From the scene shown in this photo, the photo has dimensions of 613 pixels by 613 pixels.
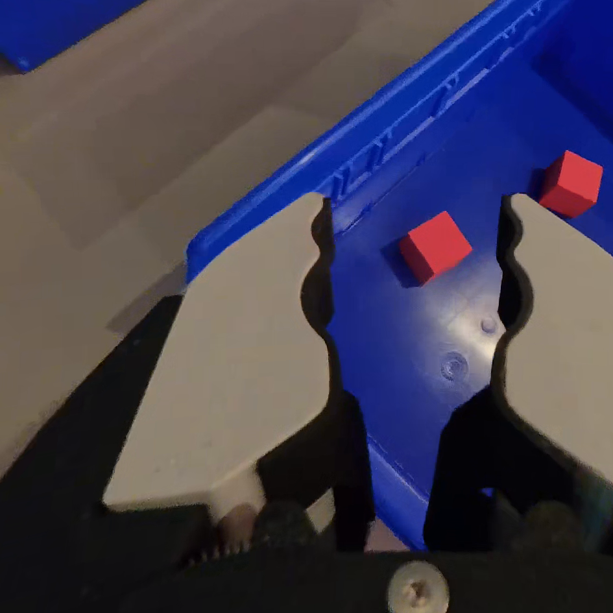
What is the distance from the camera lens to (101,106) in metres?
0.29

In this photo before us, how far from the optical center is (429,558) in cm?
5.5

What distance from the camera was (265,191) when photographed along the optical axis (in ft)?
0.59

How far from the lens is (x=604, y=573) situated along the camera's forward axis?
0.05 meters

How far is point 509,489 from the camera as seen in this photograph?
2.97 inches

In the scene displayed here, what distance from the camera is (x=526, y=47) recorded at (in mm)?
277
